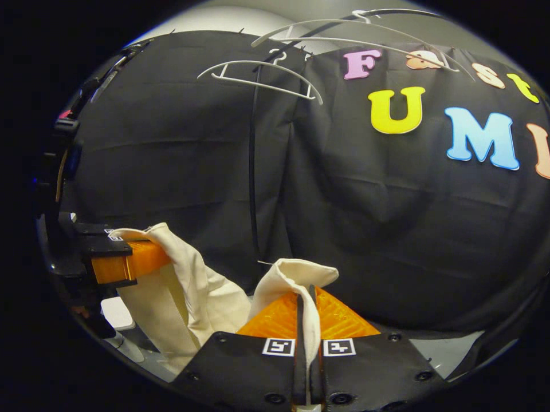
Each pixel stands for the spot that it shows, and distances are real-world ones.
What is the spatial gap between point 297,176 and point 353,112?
0.488m

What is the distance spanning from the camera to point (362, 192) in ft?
2.337

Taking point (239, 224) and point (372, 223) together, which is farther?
point (239, 224)

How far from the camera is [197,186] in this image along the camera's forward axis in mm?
850

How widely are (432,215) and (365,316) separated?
0.685m

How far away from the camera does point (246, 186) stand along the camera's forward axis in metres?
0.977

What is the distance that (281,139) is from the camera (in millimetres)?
995

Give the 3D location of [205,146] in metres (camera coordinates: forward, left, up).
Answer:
(0.822, 0.352, 0.331)

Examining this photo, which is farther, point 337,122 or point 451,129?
point 337,122

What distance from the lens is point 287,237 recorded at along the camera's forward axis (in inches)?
38.20

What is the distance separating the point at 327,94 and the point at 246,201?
85.8 cm

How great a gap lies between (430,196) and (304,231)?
2.058 ft

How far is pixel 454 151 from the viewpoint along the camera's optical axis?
16.33 inches

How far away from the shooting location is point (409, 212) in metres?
0.573

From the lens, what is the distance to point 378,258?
670mm

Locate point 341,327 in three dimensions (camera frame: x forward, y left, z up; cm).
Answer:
(7.7, -3.4, -7.9)

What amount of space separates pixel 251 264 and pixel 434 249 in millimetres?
985

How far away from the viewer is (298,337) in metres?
0.073

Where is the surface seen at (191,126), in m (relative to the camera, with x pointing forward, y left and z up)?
(0.760, 0.429, 0.439)

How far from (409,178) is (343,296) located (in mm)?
725

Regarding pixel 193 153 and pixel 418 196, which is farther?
pixel 193 153
